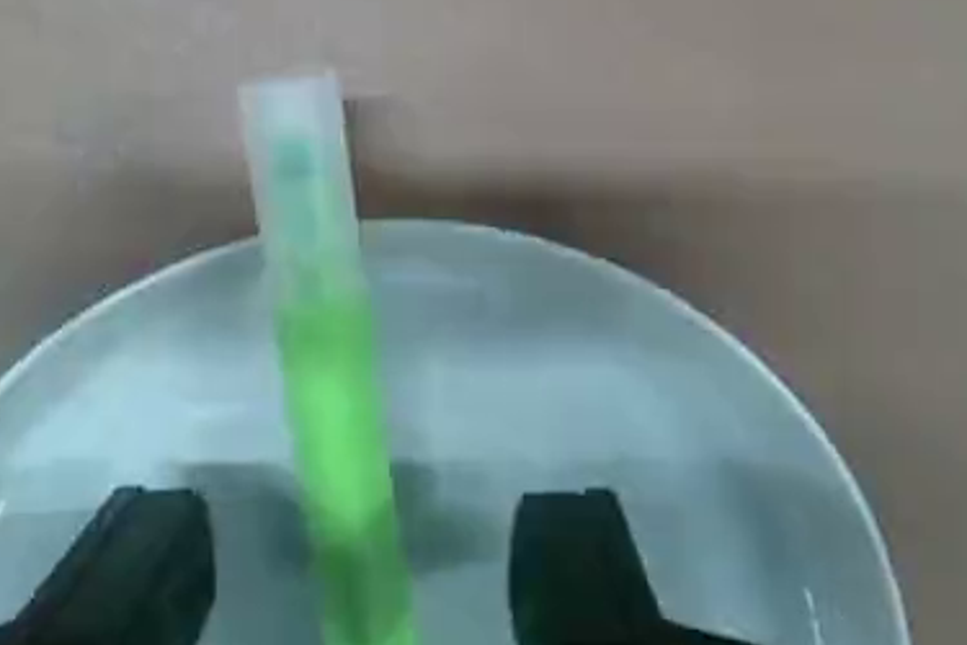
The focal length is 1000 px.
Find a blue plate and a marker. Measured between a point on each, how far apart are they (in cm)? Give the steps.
Blue plate: pixel (684, 390), depth ~ 18.1 cm
Marker: pixel (331, 411), depth ~ 16.2 cm
Difference in the image plane ~ 6.2 cm
Depth difference = 18.1 - 16.2 = 1.9 cm
Distance = sqrt(difference in the image plane**2 + depth difference**2) = sqrt(6.2**2 + 1.9**2) = 6.5 cm
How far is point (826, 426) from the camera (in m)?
0.195
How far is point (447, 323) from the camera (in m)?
0.180
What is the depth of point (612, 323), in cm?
17.8
